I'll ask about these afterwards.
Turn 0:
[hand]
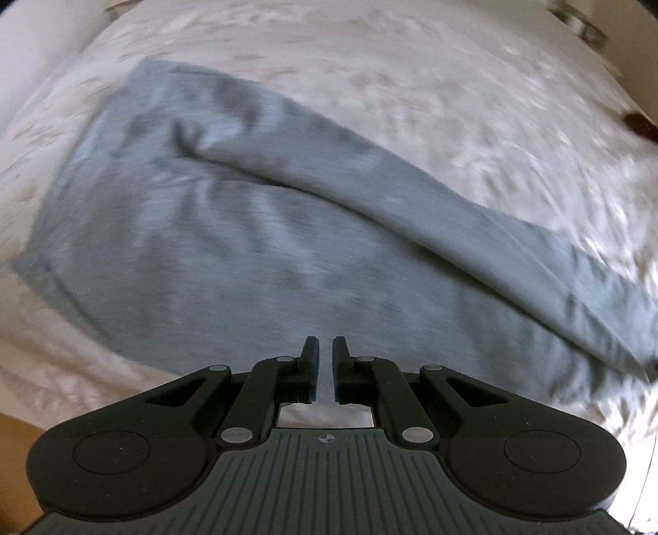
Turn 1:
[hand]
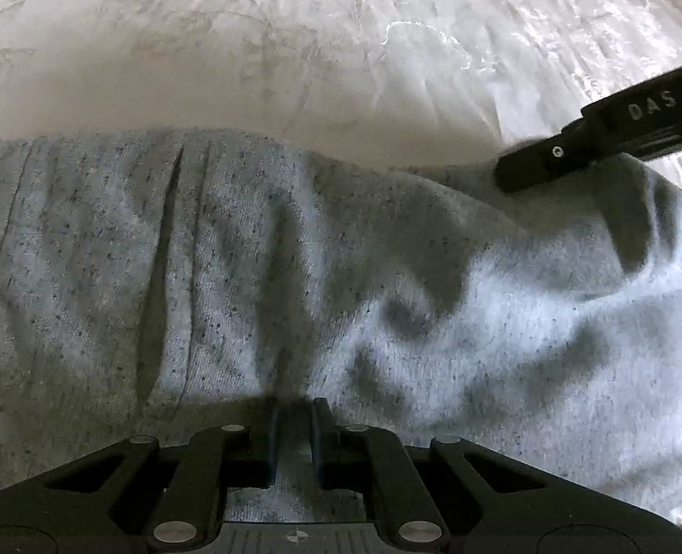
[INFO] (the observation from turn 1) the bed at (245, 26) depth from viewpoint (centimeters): 21.3
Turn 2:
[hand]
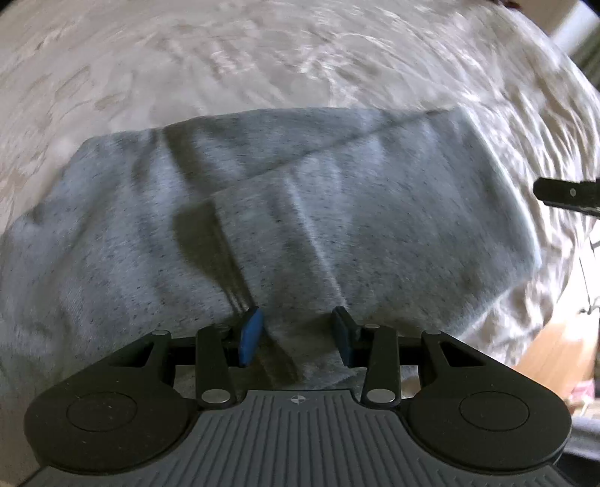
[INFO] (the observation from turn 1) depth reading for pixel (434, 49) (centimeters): 23.3
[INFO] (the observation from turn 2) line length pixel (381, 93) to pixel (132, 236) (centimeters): 25.6
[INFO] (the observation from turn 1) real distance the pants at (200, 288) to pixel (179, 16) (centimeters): 19.2
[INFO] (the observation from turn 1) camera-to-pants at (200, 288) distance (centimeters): 13.2
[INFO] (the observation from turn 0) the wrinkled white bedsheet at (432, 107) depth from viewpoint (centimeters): 33.9
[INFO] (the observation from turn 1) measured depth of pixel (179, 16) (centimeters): 20.9
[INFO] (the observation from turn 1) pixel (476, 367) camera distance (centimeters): 14.5
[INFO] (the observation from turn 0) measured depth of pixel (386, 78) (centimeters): 35.4
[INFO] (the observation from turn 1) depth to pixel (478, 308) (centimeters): 14.6
